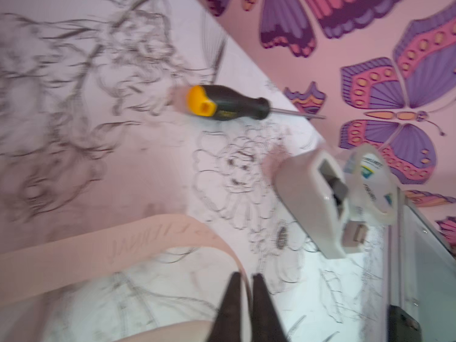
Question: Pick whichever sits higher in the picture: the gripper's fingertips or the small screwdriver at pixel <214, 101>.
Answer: the small screwdriver at pixel <214, 101>

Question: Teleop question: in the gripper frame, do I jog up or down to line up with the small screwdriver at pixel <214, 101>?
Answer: up

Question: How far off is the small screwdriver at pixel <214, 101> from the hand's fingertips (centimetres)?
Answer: 13.8 cm

